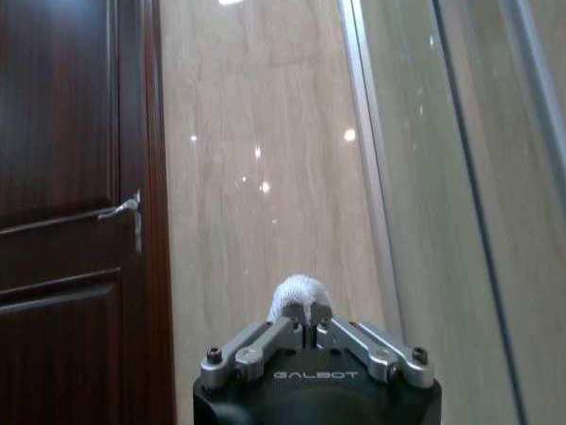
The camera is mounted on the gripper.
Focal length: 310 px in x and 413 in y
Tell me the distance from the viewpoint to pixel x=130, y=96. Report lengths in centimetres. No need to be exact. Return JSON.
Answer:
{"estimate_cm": 94}
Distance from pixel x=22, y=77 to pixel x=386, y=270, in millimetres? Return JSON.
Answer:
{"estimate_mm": 1188}
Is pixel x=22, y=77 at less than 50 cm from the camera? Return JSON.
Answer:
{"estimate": false}
